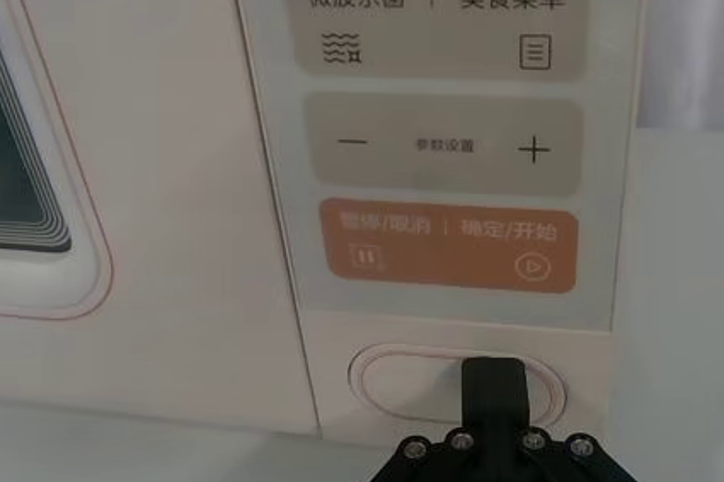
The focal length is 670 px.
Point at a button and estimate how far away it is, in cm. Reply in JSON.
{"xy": [370, 140], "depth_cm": 14.3}
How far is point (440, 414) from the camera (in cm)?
18.1
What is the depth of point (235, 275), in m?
0.169
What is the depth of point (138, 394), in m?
0.201
